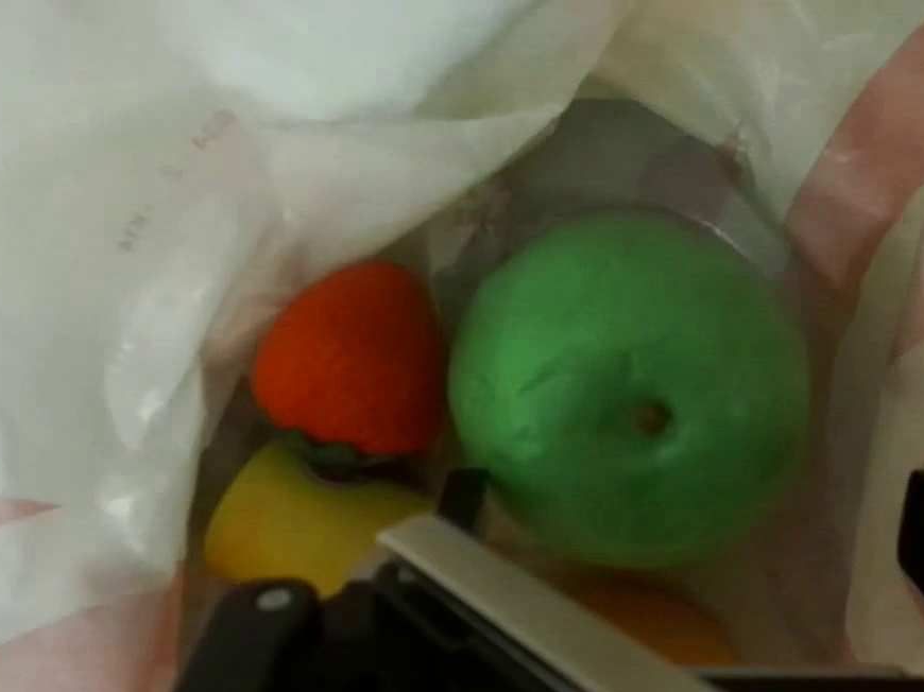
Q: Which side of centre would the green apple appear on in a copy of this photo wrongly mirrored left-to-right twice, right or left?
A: right
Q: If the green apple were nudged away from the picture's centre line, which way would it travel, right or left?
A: right
